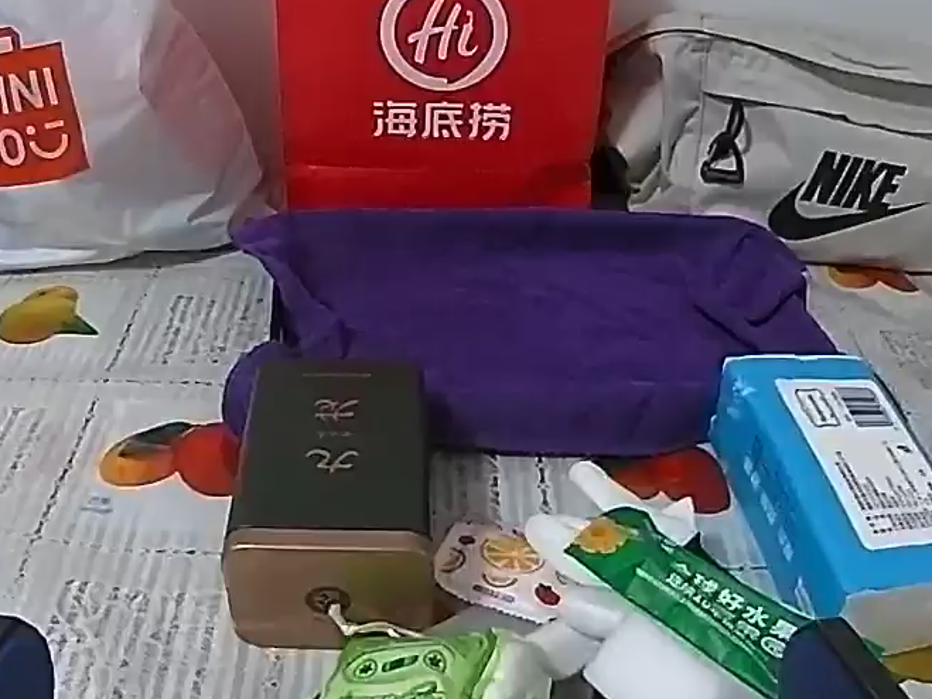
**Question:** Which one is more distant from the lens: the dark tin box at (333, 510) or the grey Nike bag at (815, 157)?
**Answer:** The grey Nike bag.

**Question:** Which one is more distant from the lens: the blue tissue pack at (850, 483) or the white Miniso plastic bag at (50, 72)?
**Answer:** The white Miniso plastic bag.

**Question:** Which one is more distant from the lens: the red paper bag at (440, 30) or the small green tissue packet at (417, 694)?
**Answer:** The red paper bag.

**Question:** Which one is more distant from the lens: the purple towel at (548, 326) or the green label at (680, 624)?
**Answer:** The purple towel.

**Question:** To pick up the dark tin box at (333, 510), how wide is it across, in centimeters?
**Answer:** 7.9 cm.

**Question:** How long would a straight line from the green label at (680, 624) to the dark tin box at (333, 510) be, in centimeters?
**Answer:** 13.7 cm.

